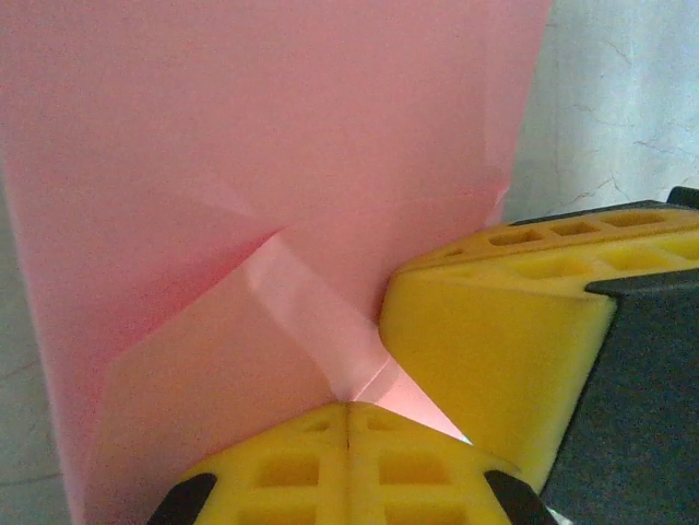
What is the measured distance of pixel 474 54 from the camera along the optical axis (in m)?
0.081

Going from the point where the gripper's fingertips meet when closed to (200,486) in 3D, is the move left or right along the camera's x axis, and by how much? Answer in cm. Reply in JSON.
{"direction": "left", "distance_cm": 2.1}

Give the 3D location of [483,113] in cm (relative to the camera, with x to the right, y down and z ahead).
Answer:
(2.9, -3.1, 8.9)

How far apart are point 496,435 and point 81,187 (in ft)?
0.225

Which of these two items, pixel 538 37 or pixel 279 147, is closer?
pixel 279 147

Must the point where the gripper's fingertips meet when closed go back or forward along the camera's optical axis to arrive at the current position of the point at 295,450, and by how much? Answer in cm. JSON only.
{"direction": "back", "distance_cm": 2.3}

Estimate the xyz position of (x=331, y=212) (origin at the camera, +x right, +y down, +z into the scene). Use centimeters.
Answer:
(-0.2, -0.9, 7.2)

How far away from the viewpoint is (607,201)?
151 millimetres

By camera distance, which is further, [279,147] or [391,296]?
[391,296]

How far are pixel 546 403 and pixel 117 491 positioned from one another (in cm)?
6.6

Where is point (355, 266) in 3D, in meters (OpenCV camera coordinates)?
(0.002, 0.000, 0.080)

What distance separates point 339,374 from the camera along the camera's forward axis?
0.088 m

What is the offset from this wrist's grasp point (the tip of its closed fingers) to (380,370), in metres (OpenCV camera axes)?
(0.008, -0.011, 0.004)

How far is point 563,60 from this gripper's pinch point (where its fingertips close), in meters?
0.099

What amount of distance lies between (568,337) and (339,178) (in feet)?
0.137

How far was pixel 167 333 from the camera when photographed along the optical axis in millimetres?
60

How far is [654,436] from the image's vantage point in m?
0.063

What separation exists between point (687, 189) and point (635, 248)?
0.062m

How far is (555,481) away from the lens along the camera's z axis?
67 mm

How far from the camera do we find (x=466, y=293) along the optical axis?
0.072 metres

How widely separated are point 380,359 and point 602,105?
0.322 feet

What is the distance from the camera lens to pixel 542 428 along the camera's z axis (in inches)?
2.53

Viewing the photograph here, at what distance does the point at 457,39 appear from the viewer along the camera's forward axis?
0.077 m

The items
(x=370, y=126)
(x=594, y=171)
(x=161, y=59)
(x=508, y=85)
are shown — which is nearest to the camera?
(x=161, y=59)

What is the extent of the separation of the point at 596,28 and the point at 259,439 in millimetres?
122

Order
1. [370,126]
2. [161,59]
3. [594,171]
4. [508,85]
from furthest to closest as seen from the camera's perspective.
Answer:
[594,171] > [508,85] > [370,126] > [161,59]

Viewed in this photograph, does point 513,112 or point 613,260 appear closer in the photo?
point 613,260
